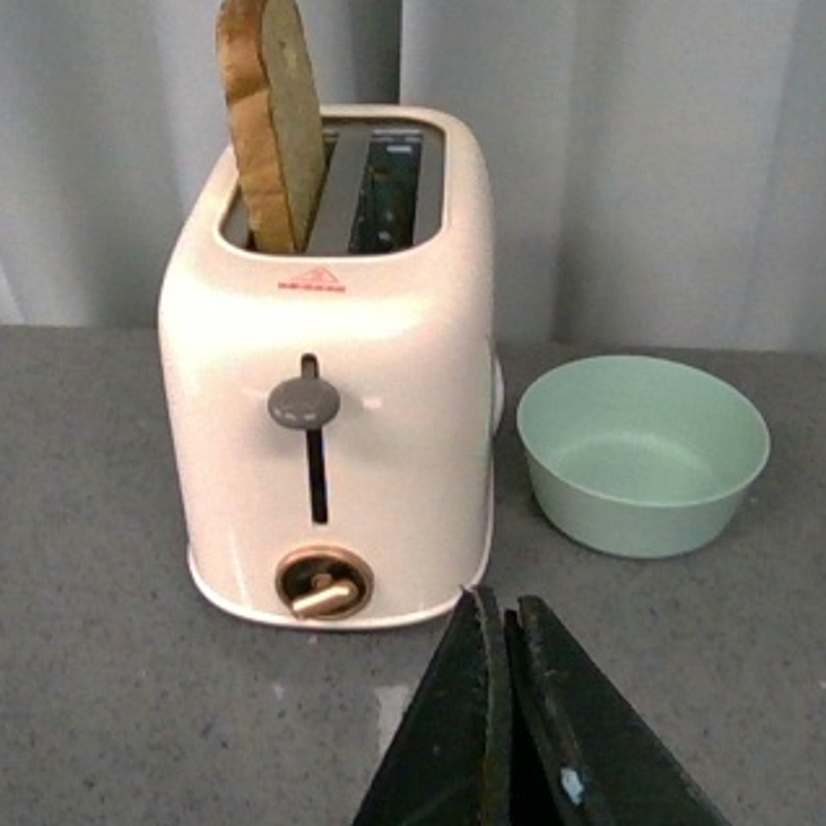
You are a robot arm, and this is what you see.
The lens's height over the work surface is 33.1 cm.
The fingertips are 25.7 cm off the work surface.
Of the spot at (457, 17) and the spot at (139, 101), the spot at (457, 17) is higher.
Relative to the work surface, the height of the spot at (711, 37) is 20.0 cm.
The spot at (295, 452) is 11.1 cm above the work surface.
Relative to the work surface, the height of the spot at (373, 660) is 0.0 cm.
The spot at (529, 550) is 0.0 cm above the work surface.
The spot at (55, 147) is 12.6 cm above the work surface.
